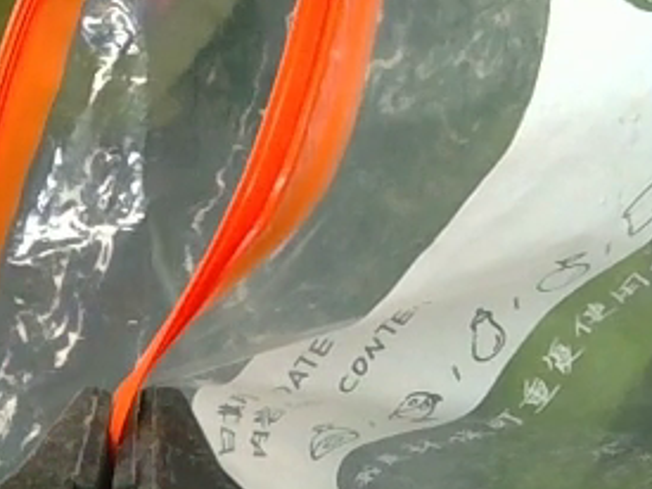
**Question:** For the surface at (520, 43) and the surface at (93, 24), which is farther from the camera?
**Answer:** The surface at (93, 24) lies farther out.

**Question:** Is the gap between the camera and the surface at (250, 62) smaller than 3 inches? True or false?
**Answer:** False

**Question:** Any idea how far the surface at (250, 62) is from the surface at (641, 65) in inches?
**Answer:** Looks like 2.5 inches.

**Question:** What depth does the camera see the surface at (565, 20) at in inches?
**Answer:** Looks like 5.9 inches.

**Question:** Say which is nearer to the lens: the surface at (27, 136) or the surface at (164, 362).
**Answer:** The surface at (164, 362) is closer to the camera.

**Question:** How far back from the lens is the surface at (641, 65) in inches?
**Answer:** It's about 6.3 inches away.

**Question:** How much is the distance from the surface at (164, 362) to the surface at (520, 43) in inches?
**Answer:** I get 2.5 inches.

